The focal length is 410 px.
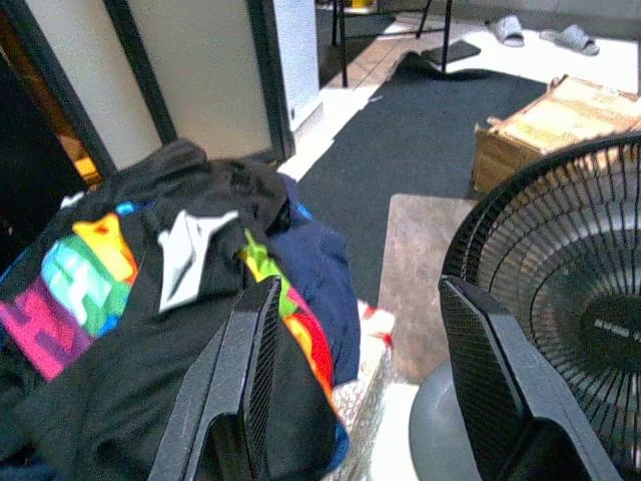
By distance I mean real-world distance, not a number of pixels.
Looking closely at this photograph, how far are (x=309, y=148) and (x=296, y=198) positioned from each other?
92.5cm

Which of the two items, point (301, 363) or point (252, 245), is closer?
point (301, 363)

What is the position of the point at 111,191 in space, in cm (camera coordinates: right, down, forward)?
(-20.5, -4.7, 39.7)

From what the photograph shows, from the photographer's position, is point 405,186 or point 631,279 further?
point 405,186

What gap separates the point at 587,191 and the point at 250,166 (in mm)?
300

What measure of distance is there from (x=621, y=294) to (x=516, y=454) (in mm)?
337

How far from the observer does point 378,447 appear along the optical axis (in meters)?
0.733

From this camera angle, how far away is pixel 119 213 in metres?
0.348

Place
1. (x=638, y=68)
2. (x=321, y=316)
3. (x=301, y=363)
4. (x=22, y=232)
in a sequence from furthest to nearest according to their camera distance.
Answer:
(x=638, y=68)
(x=22, y=232)
(x=321, y=316)
(x=301, y=363)

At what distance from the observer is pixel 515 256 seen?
37.7 centimetres

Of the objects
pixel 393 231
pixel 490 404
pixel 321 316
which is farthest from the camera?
pixel 393 231

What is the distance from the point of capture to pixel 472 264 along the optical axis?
40.4 centimetres

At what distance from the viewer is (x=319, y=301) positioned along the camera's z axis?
0.323 metres

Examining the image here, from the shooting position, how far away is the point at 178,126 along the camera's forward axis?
1.036 metres

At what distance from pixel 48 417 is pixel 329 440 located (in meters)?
0.155

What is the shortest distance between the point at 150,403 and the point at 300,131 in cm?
113.5

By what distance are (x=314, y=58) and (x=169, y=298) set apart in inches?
44.11

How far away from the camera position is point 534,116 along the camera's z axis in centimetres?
98.9

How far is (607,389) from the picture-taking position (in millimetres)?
375

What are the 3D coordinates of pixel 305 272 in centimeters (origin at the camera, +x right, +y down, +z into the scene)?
(-1.2, 2.7, 33.6)

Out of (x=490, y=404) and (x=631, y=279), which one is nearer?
(x=490, y=404)

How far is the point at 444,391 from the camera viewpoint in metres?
0.775

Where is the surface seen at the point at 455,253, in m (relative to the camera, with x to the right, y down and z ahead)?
(0.135, 0.014, 0.407)
